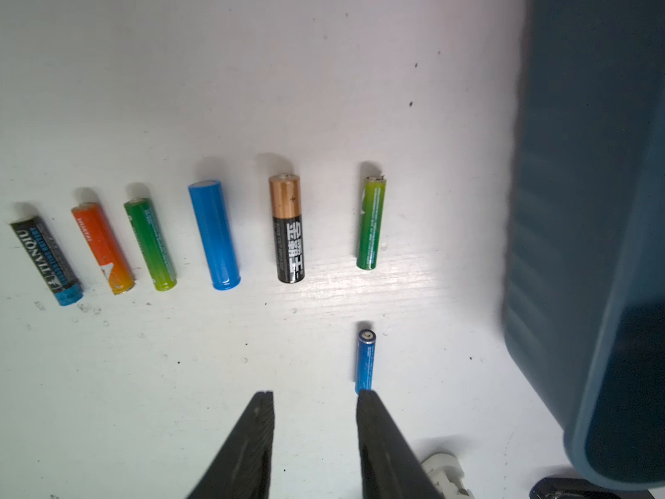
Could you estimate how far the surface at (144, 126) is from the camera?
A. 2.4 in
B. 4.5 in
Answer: B
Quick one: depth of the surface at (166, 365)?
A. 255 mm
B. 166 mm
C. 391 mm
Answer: B
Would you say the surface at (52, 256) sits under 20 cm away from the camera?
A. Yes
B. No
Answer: A
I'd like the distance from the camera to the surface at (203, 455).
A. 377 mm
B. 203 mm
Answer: B
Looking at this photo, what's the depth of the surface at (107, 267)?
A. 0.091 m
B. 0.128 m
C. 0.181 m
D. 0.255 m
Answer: B
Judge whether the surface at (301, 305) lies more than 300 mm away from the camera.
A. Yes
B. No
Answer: B
